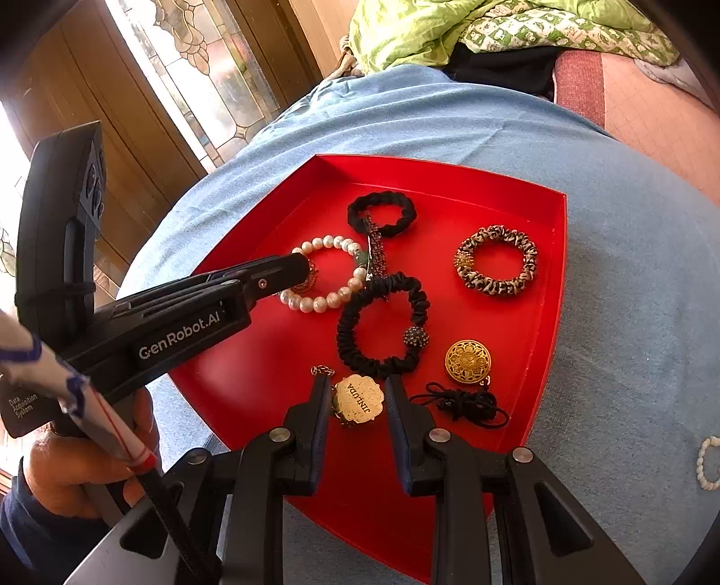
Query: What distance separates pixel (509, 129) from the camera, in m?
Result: The range from the camera to pixel (509, 129) is 0.271m.
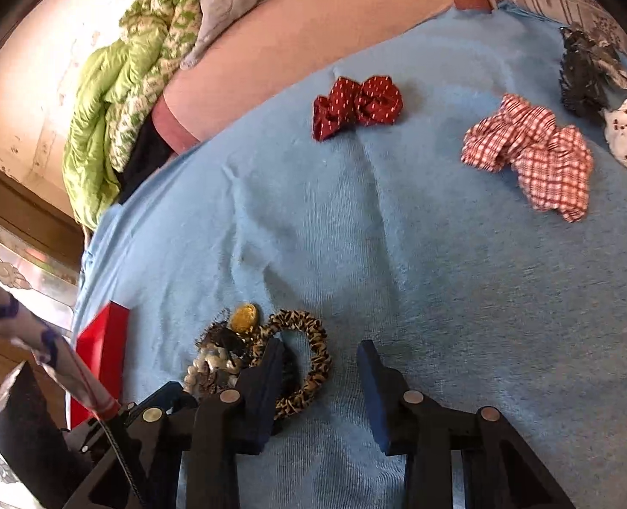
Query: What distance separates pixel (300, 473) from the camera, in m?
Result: The range from the camera to pixel (300, 473) is 0.105m.
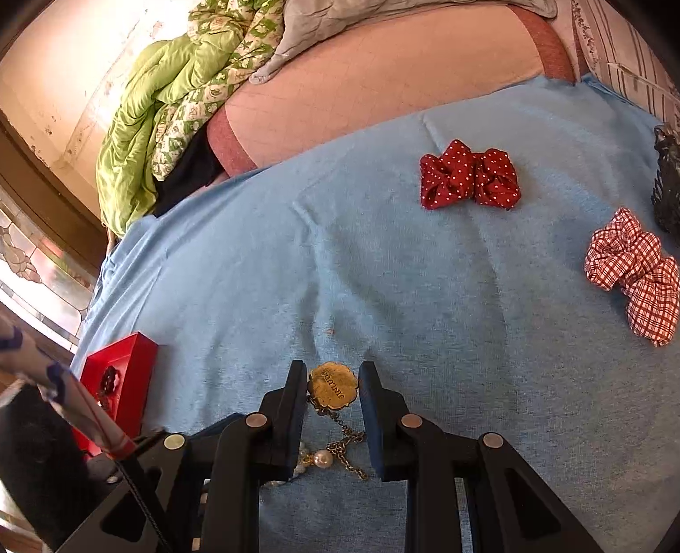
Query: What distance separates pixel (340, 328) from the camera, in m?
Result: The range from the camera to pixel (340, 328) is 0.196m.
